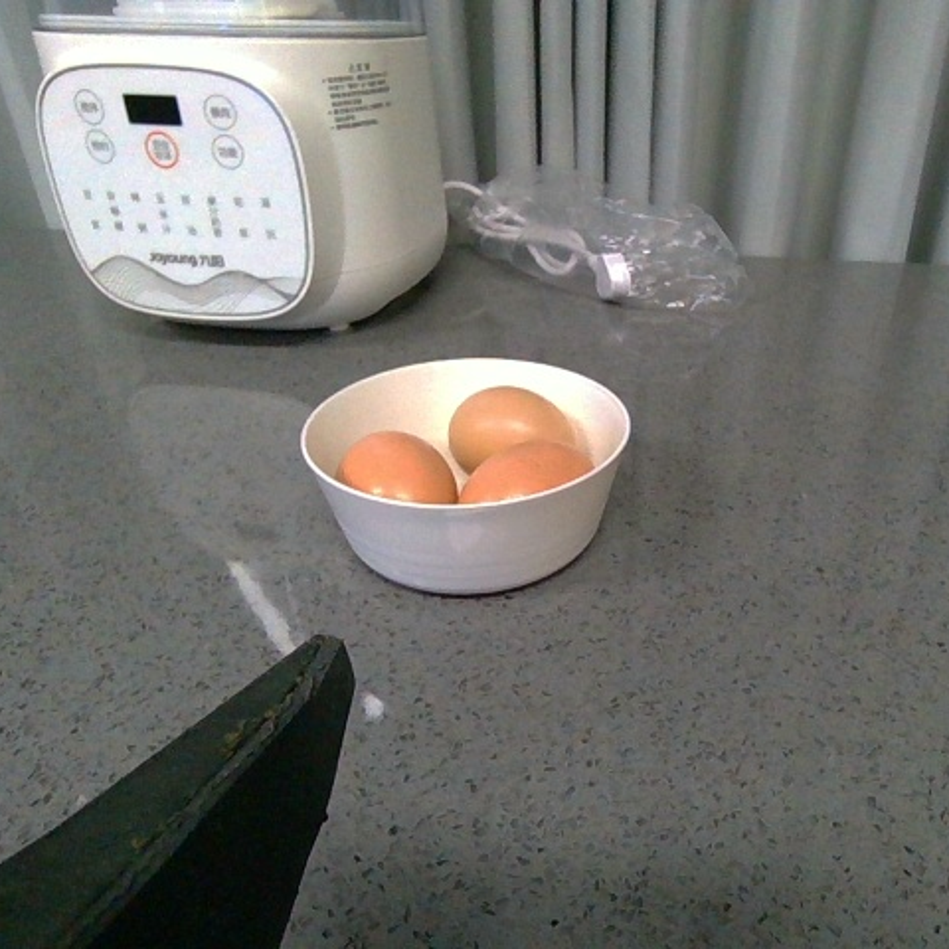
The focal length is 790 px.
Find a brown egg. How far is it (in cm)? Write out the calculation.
Position in the image: (396, 465)
Endpoints: (346, 453), (456, 480)
Size in pixels = sqrt((456 - 346)^2 + (480 - 453)^2) = 113 px
True size: about 4.1 cm
Distance from the camera = focal length * true size / size in pixels = 790 * 4.1 / 113 = 28.7 cm
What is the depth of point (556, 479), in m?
0.269
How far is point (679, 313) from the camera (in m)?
0.547
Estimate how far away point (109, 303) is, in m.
0.542
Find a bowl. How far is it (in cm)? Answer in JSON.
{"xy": [435, 548], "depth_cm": 25.5}
